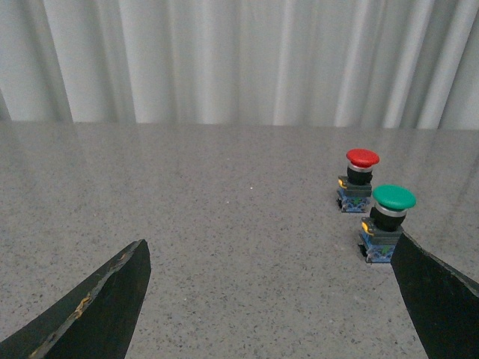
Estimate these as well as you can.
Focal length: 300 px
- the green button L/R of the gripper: right
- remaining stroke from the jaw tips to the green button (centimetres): 15.7
